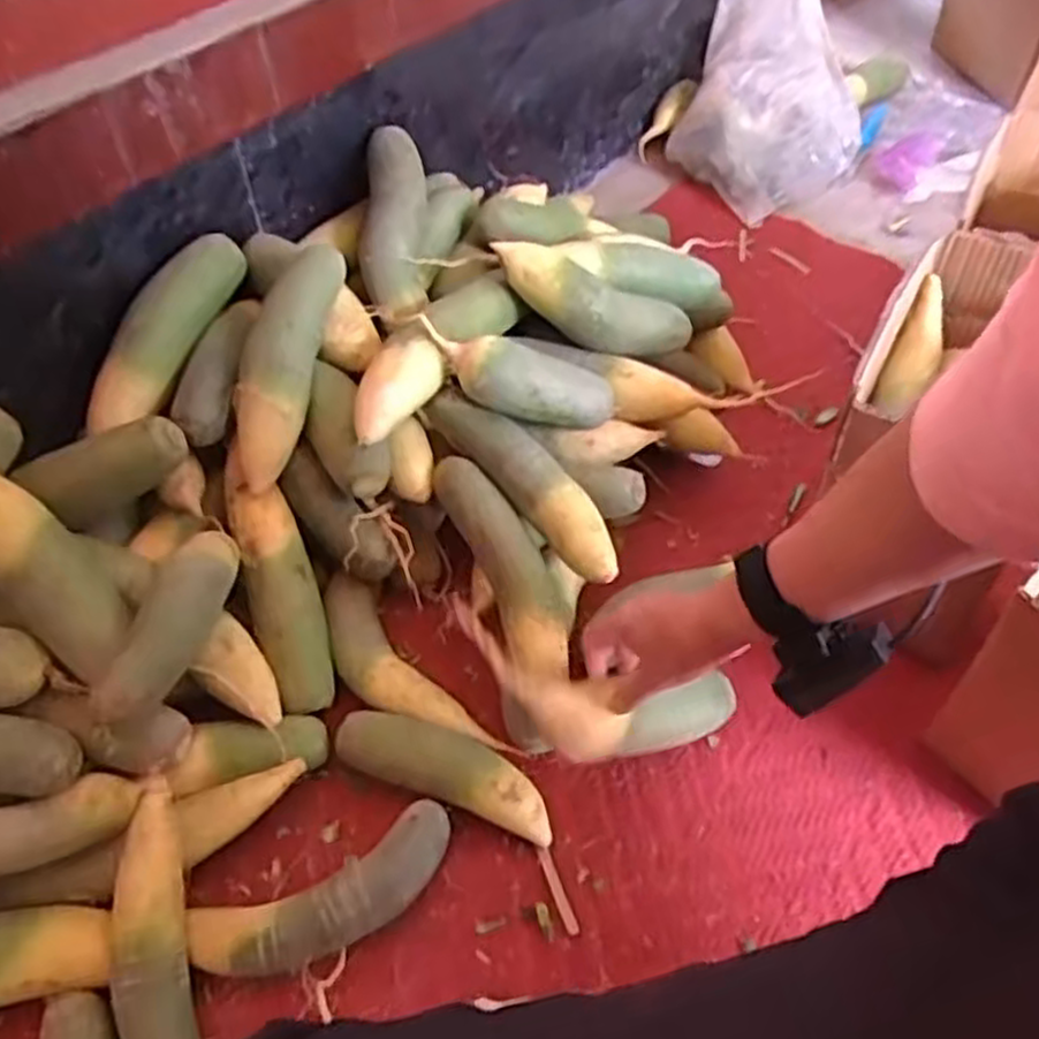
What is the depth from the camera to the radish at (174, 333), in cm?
77.5
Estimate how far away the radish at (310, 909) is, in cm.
62.9
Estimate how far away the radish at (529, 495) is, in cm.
75.6
